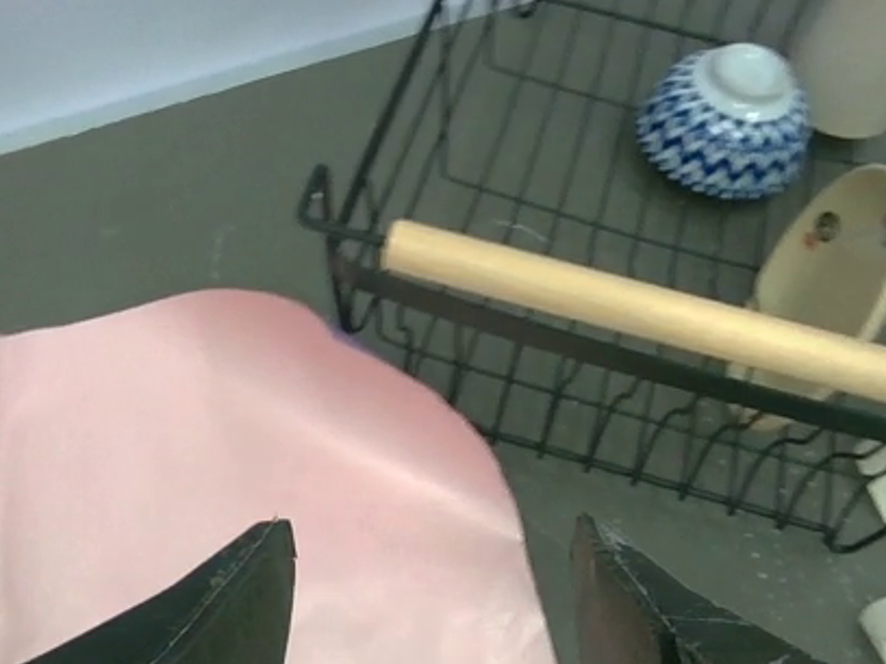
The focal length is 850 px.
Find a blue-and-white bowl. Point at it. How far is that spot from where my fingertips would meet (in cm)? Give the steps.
Where the fingertips would meet: at (429, 540), depth ≈ 14.9 cm
Blue-and-white bowl: at (724, 126), depth ≈ 53.4 cm
Forward = object depth − fingertip depth = 53.4 − 14.9 = 38.5 cm
Right of the fingertips ≈ 18.9 cm
Down from the fingertips ≈ -21.2 cm
Straight-line distance = √(forward² + right² + down²) = √(38.5² + 18.9² + (-21.2)²) = 47.8 cm
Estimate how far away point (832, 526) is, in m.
0.473
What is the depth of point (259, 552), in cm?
12.5
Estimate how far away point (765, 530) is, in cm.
47.1
